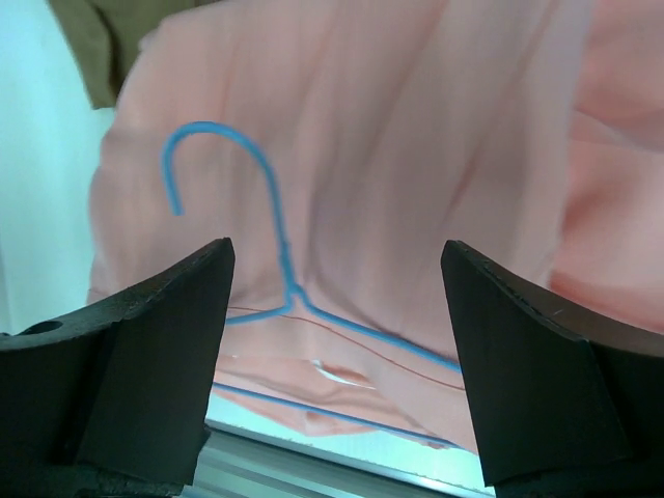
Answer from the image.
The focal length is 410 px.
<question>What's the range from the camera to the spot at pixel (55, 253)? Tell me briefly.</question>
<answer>Close to 38.3 cm.</answer>
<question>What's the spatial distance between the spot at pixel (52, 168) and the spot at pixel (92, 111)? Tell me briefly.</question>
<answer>Roughly 7.6 cm.</answer>
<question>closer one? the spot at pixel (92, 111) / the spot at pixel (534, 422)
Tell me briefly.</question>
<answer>Closer: the spot at pixel (534, 422)</answer>
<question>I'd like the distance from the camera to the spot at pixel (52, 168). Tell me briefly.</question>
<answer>37.9 cm.</answer>
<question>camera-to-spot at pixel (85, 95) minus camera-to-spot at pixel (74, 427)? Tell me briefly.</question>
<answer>About 29.3 cm further away.</answer>
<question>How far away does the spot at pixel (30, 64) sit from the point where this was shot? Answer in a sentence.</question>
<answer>I'd estimate 38.5 cm.</answer>
